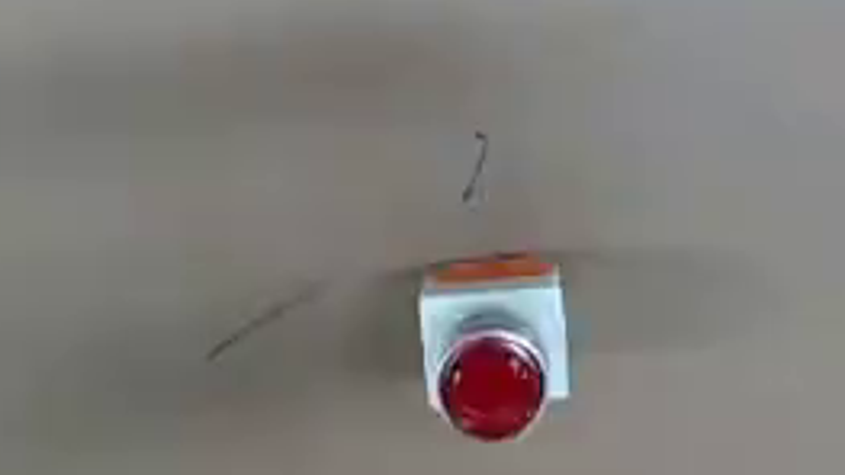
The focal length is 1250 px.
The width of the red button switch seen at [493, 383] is one inch.
